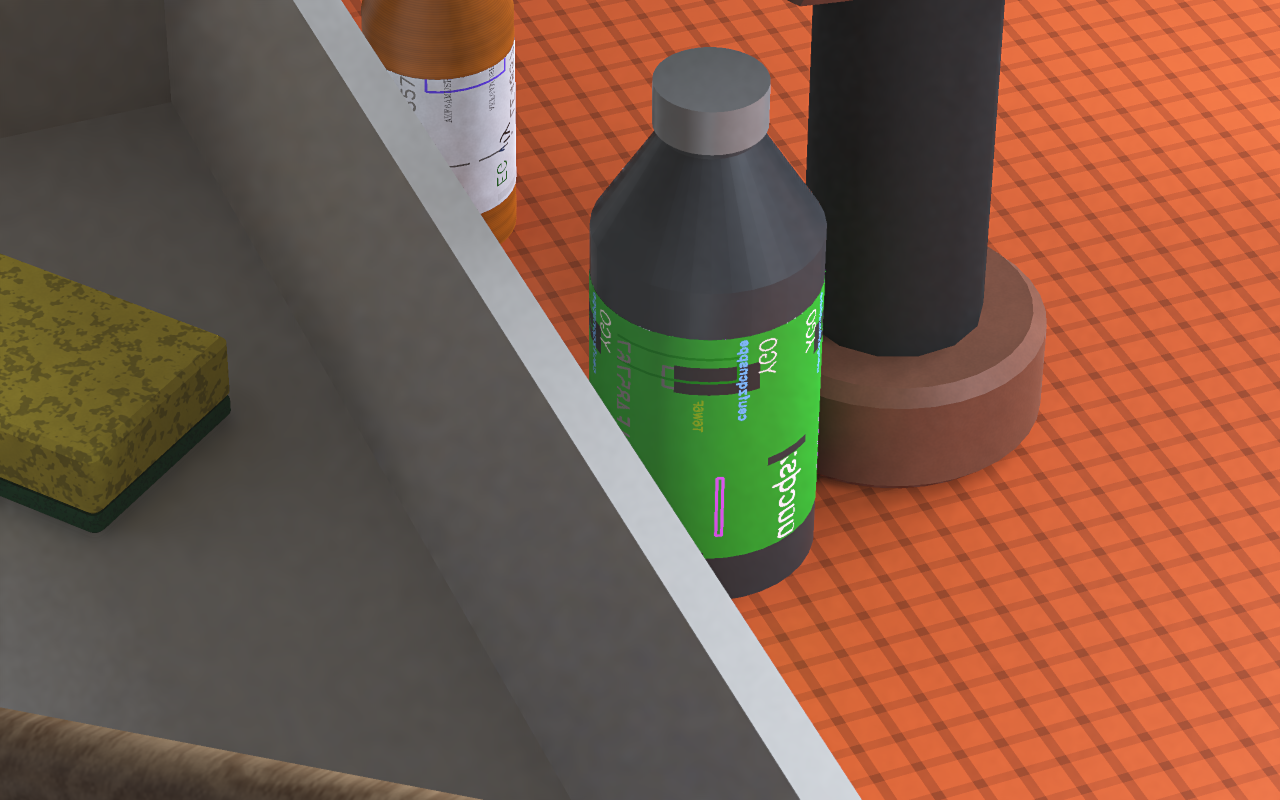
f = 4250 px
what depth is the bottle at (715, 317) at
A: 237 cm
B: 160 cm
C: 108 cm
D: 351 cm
C

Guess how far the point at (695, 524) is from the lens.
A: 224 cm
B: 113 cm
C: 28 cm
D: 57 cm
B

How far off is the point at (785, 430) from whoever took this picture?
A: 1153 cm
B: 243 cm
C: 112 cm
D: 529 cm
C

